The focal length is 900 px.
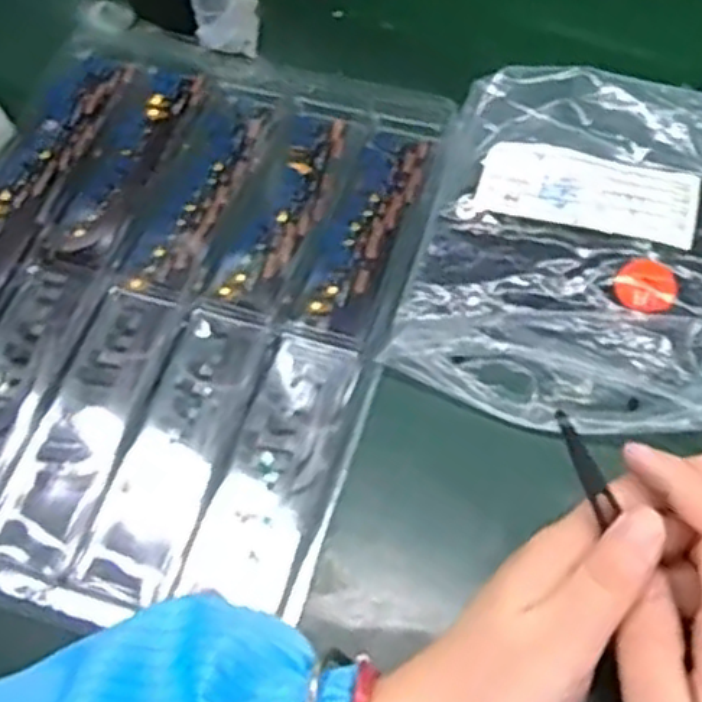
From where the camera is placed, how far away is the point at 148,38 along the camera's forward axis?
49.0 cm

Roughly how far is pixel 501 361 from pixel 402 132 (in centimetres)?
13.5

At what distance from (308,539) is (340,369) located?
7.2 centimetres

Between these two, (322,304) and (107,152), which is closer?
(322,304)

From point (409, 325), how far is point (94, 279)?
0.480 feet

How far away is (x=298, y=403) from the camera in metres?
0.386

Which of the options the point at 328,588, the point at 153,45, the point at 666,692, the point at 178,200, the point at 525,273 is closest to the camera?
the point at 666,692

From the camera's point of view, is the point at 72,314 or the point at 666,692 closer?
the point at 666,692

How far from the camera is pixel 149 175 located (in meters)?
0.444

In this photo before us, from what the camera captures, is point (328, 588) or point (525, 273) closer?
point (328, 588)

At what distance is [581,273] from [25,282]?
0.252 meters

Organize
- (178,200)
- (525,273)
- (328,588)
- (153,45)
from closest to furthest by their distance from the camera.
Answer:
(328,588), (525,273), (178,200), (153,45)

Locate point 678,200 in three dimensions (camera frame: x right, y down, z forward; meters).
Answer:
(0.146, -0.067, 0.387)

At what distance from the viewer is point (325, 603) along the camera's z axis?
0.354 metres

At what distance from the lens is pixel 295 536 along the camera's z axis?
368mm

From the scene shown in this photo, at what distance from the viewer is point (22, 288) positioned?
16.65 inches

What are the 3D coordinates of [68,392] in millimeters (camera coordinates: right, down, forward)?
(-121, 16, 404)

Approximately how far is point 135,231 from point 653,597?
283mm

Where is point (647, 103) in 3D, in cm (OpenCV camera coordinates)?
(13.9, -11.6, 40.2)

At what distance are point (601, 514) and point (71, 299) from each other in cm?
25.8

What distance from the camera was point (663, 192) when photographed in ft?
1.278

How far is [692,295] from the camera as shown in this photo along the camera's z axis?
378 mm

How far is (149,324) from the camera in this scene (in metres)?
0.411
